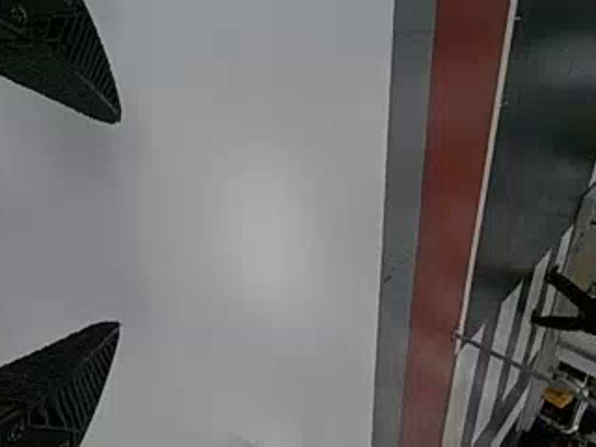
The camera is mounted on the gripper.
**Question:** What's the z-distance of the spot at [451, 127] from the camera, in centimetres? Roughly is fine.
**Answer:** approximately 232 centimetres

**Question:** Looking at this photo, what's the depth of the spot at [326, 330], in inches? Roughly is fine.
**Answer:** approximately 18 inches

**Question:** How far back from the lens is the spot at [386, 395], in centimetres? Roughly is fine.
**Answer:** approximately 276 centimetres

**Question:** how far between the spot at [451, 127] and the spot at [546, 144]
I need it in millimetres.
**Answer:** approximately 2008 millimetres

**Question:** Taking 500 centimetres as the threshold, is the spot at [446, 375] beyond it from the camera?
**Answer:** nope

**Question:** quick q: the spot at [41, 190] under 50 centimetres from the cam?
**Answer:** yep

